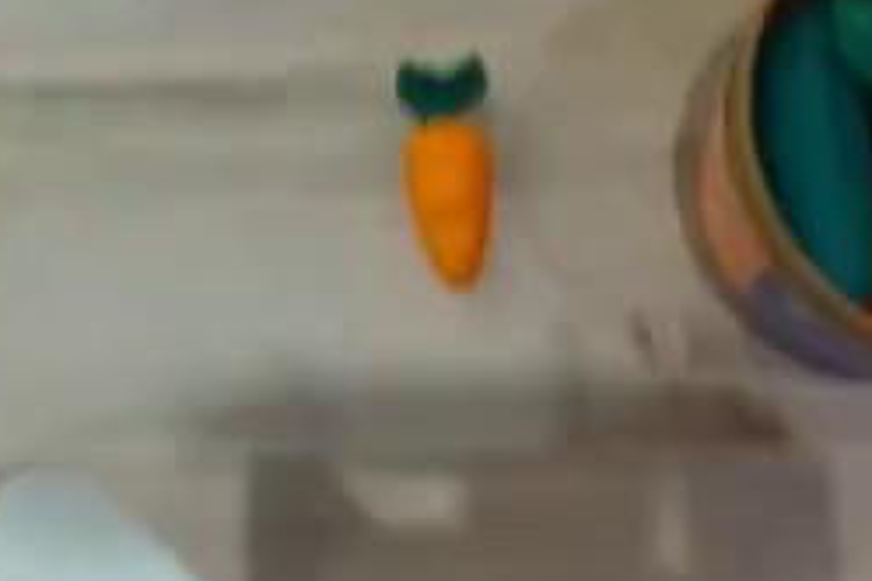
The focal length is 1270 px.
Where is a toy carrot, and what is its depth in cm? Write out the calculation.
Location: (439, 89)
Edge pixels: (440, 67), (461, 287)
Size in the image = √((461 − 440)² + (287 − 67)²) = 221 px
True size ≈ 7.4 cm
Depth = focal length × true size ÷ size in the image = 1270 × 7.4 ÷ 221 = 42.5 cm
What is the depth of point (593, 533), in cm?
42.8
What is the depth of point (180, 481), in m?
0.437
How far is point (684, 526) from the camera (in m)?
0.426
